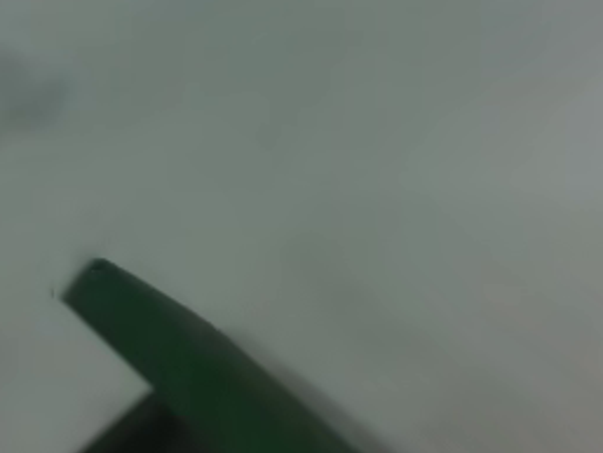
(1) Depth reading at point [123, 449]? Use mm. Answer in JSON.
Solution: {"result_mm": 444}
(2) Let me know whether point [69, 275] is farther from the camera than 200 mm. Answer in JSON.
Solution: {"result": true}
(3) 200 mm — is point [346, 205] closer than that to the camera? Answer in JSON.
Solution: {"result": false}
(4) How far does the camera sit from point [404, 167]? Use mm. Answer in JSON.
Solution: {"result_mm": 495}
(5) distance from camera to point [156, 353]? Use mm. Answer in JSON.
Solution: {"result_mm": 379}
(6) Can you estimate how far point [430, 55] is from point [156, 353]? Use mm. Answer in JSON.
Solution: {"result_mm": 195}
